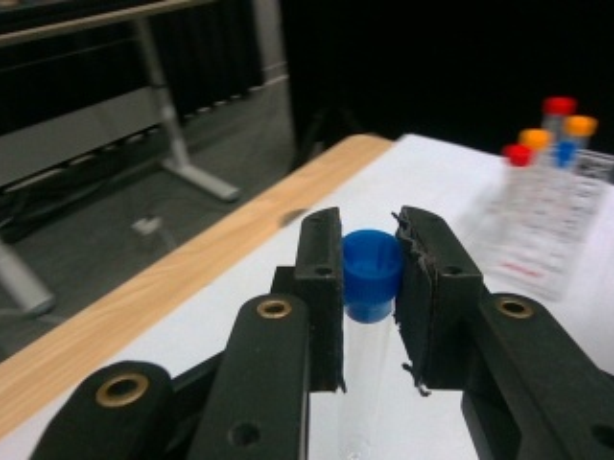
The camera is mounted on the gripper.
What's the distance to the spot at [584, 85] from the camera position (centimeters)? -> about 83.3 centimeters
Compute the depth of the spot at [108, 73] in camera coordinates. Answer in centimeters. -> about 180.5 centimeters
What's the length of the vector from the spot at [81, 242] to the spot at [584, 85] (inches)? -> about 62.7 inches
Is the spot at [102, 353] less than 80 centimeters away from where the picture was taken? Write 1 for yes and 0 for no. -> 1
